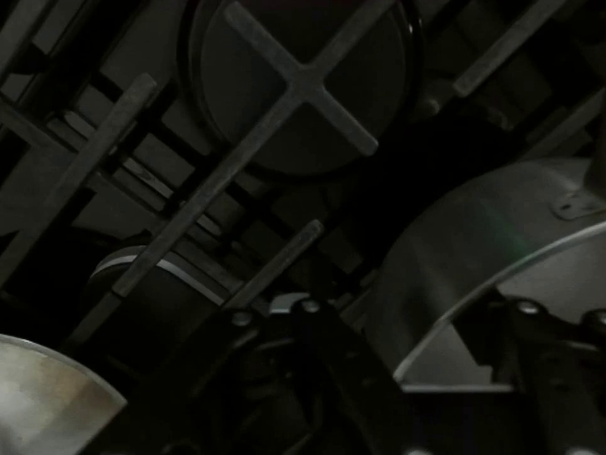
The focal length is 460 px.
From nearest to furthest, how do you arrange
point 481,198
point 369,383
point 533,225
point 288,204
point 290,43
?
point 369,383
point 533,225
point 481,198
point 290,43
point 288,204

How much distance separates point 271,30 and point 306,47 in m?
0.02

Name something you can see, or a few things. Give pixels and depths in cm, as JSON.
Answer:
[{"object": "large steel pot", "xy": [447, 215], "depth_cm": 18.1}]

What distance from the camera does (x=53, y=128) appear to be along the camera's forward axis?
0.768ft

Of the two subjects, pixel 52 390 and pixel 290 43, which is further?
pixel 52 390

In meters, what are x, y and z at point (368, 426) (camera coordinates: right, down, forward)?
(0.011, 0.032, 0.075)

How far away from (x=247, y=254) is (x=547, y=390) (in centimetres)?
20.6

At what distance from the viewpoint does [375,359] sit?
0.317 feet

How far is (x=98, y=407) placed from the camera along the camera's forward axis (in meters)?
0.27

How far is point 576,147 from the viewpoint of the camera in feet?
0.80

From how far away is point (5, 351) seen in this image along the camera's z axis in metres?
0.25

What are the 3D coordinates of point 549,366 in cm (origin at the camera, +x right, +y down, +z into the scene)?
(5.0, 2.8, 9.3)

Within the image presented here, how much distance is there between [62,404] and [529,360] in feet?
0.88

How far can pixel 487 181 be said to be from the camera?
0.607ft

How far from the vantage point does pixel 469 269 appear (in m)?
0.14

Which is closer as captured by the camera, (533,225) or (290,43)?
(533,225)

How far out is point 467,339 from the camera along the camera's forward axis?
14.4 cm

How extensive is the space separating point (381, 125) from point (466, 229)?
96 mm
